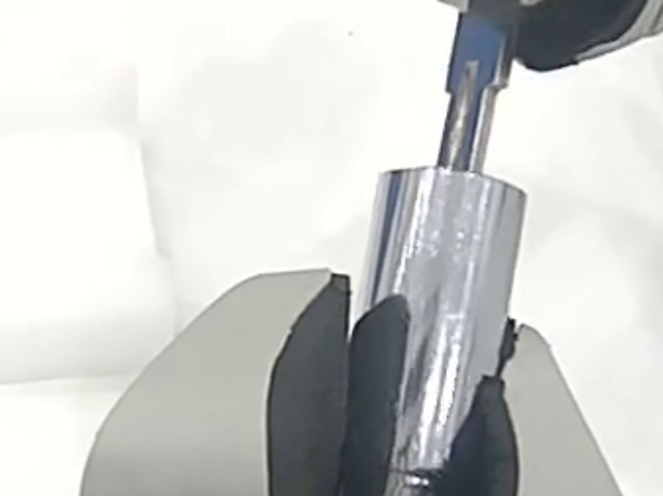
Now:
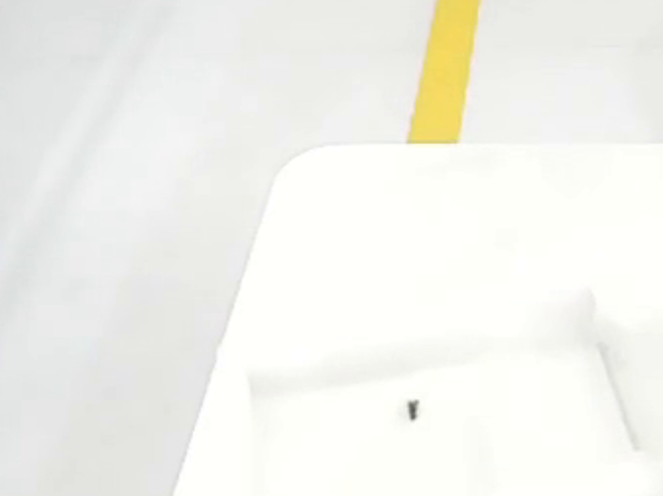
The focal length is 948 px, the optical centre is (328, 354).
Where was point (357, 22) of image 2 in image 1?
out of view
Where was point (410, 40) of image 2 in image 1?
out of view
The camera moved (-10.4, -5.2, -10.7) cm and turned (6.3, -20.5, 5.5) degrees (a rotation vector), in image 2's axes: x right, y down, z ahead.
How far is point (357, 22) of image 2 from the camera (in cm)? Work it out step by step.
Match in image 1: out of view, so can't triangulate
Estimated depth ~ 212.7 cm
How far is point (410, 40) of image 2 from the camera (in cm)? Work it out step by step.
Match in image 1: out of view, so can't triangulate
Estimated depth ~ 205.1 cm
